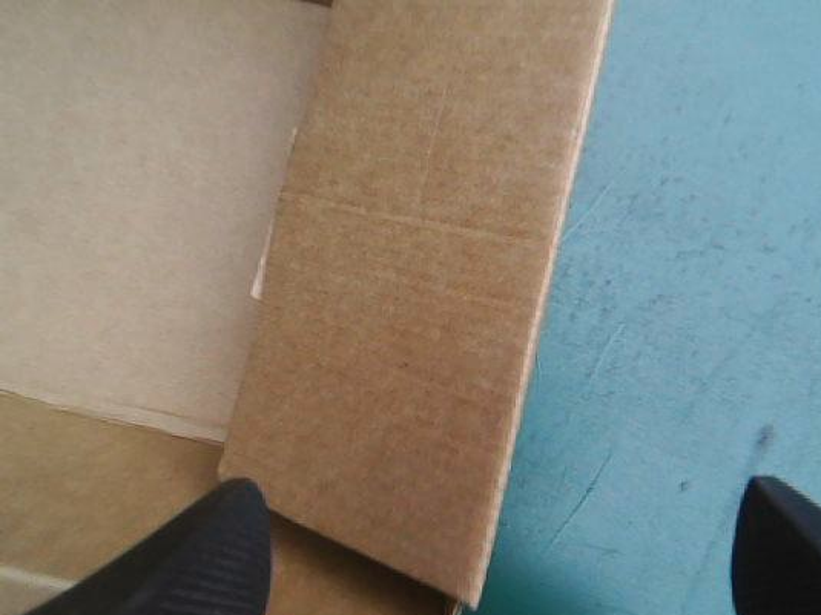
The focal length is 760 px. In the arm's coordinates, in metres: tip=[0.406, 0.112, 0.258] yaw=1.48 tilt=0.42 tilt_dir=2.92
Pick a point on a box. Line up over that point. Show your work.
Box: at (155, 115)
Where the gripper would land: (479, 479)
Gap right in the picture ≈ -0.124 m
Gap up in the picture ≈ 0.125 m
Picture right, in the arm's axes = (cos(yaw), sin(yaw)) = (cos(1.48), sin(1.48)) = (0.091, 0.996)
Picture up, in the arm's axes = (-sin(yaw), cos(yaw)) = (-0.996, 0.091)
Move = gap right · picture right + gap up · picture up = -0.124 · (0.091, 0.996) + 0.125 · (-0.996, 0.091) = (-0.136, -0.112) m
Target = tip + move = (0.406, 0.112) + (-0.136, -0.112) = (0.270, 0.000) m
Distance to move = √((-0.136)² + (-0.112)²) = 0.176 m
Lined up before moving (within 0.02 m)? 0.176 ≥ 0.02, so no
